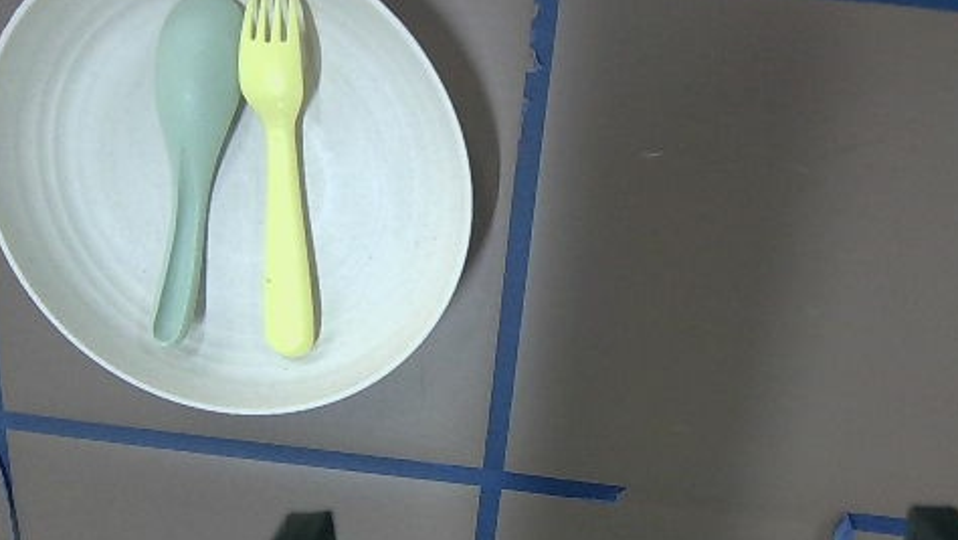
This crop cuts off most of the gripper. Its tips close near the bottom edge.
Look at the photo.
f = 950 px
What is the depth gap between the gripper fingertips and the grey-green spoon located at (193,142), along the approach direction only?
23.4 cm.
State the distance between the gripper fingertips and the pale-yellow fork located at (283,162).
Around 27.6 cm to the pale-yellow fork located at (283,162).
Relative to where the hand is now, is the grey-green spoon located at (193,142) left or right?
Left, judging by the image.
